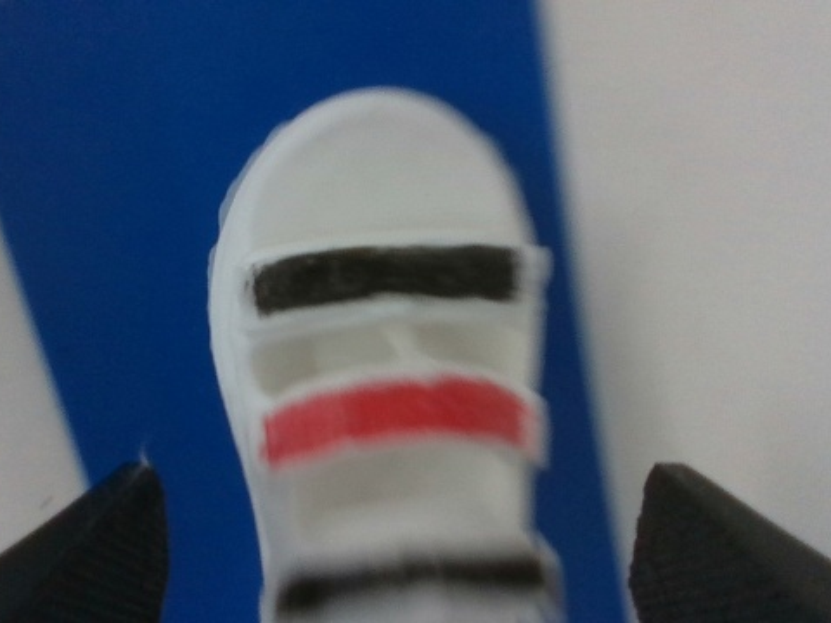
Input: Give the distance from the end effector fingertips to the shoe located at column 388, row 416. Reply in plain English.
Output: That's about 1.8 cm.
